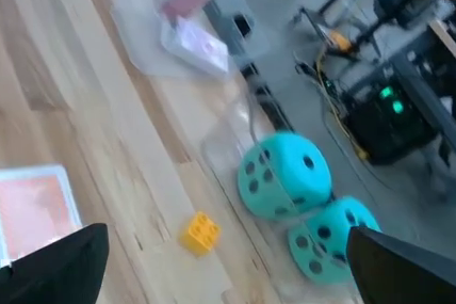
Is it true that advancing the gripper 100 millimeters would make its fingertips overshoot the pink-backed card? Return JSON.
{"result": false}
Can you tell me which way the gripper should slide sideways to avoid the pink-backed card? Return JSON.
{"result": "right"}
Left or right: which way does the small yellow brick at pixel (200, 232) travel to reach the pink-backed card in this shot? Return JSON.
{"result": "left"}
